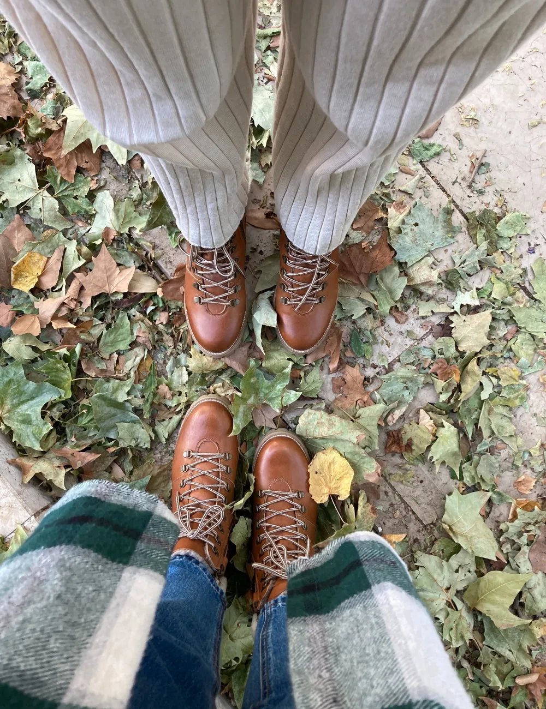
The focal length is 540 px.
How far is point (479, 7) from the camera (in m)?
0.36
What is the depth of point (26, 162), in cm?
86.8
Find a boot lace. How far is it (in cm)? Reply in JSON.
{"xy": [203, 507], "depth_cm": 78.9}
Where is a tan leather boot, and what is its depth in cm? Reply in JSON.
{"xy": [280, 513], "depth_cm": 79.8}
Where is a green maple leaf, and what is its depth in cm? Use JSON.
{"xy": [260, 395], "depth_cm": 83.5}
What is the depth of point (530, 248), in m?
0.90
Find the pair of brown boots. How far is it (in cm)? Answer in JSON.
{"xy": [217, 495], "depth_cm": 79.8}
